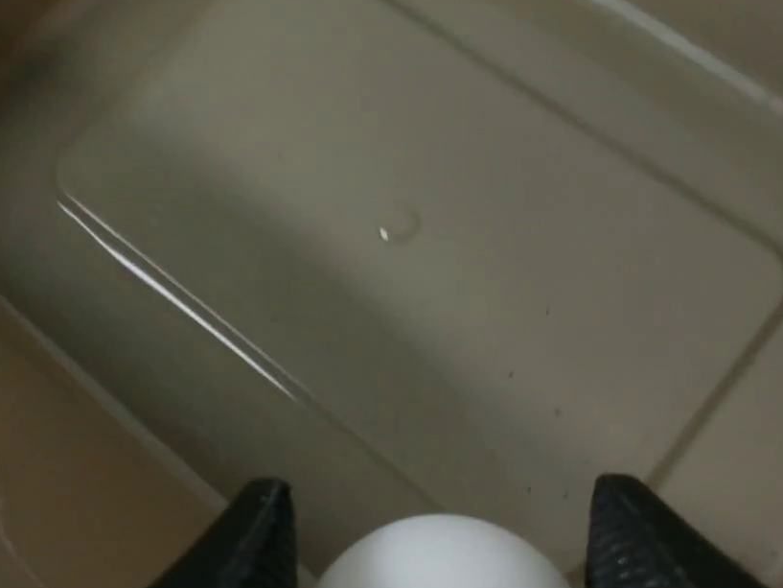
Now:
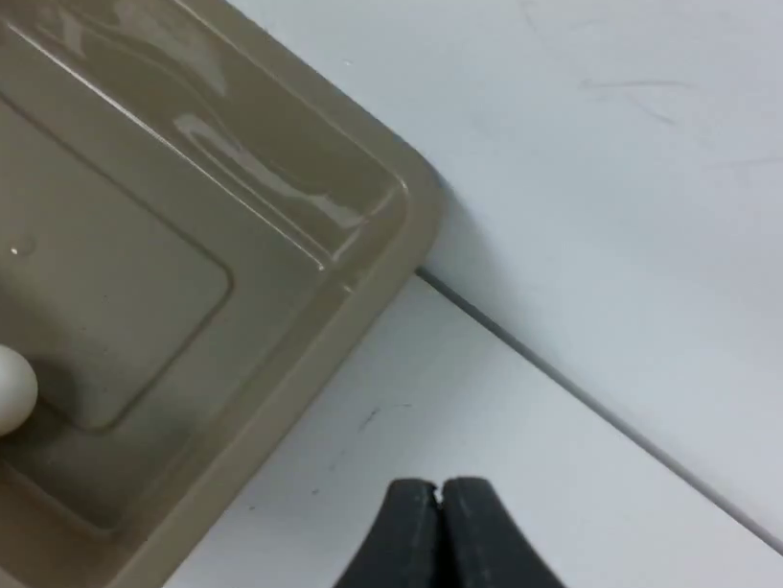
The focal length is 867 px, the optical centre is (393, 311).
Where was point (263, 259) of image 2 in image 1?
out of view
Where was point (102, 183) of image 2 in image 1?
[527, 103]
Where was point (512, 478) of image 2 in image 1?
out of view
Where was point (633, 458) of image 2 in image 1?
out of view
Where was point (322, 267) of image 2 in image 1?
out of view
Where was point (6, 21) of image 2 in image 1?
out of view
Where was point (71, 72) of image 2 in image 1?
out of view
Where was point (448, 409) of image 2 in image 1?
out of view
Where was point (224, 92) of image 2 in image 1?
out of view
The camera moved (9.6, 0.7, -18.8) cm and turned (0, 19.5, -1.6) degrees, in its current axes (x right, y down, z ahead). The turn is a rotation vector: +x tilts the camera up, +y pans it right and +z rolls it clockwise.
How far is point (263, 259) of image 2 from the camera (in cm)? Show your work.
In image 1: out of view, so can't triangulate
Depth by eye ≈ 41.6 cm
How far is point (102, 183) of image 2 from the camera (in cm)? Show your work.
In image 1: (527, 103)
Lens distortion: small
Corrected for the turn = (527, 103) rotated by (0, -19.5, 1.6) degrees = (235, 102)
Parallax in x = 235 − 102 = 133 px
Pixels from centre = 235 − 393 = -158 px
Depth = (focal length × move right − pixels from centre × move ahead) ÷ parallax = (867 × 9.6 − (-158) × (-18.8)) ÷ 133 = (8323.2 − 2970.4) ÷ 133 = 5352.8 ÷ 133 = 40.2 cm
